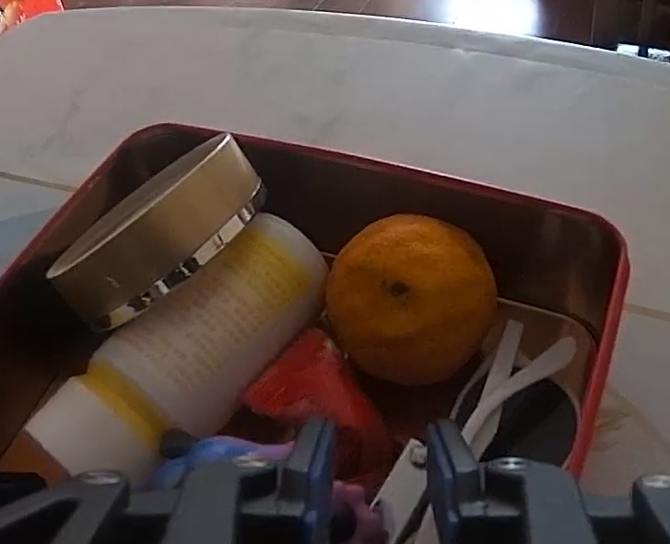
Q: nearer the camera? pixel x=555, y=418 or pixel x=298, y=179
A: Pixel x=555, y=418
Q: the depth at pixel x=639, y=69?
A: 35 cm
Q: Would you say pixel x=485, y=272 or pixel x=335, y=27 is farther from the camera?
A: Pixel x=335, y=27
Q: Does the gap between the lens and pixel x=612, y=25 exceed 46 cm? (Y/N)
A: Y
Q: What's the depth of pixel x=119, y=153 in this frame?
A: 24 cm
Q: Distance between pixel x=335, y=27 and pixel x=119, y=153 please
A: 21 cm
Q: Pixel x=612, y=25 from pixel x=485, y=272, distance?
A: 91 cm
